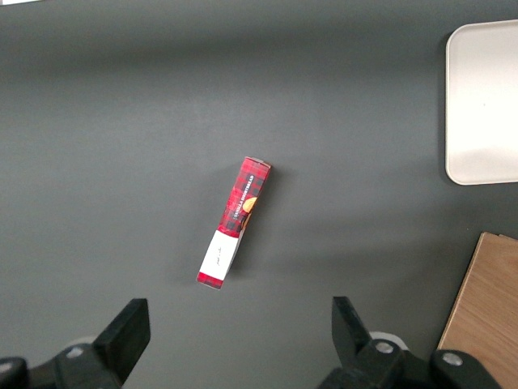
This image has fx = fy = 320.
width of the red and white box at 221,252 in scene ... 41mm
